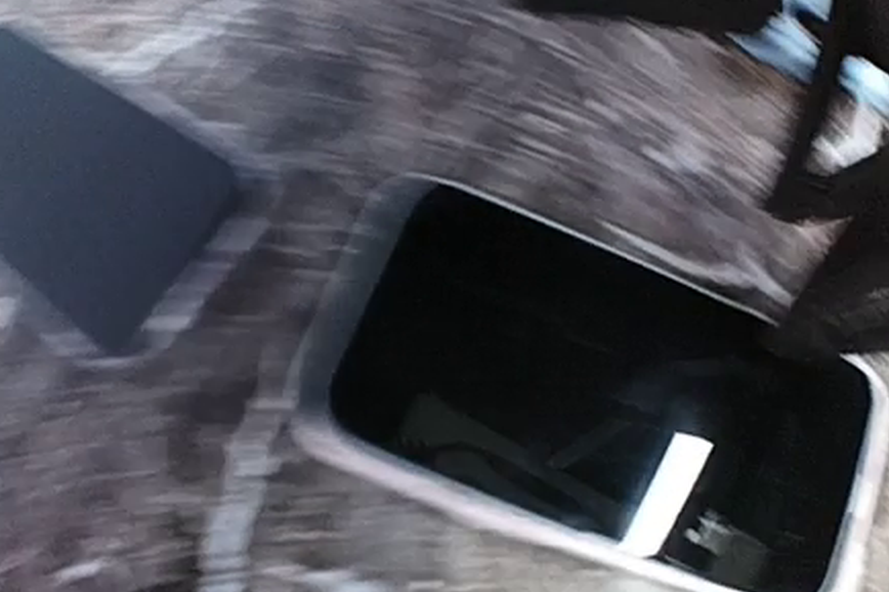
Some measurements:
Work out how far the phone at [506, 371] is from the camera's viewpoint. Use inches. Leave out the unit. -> 7.1
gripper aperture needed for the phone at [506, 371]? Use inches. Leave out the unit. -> 3.1
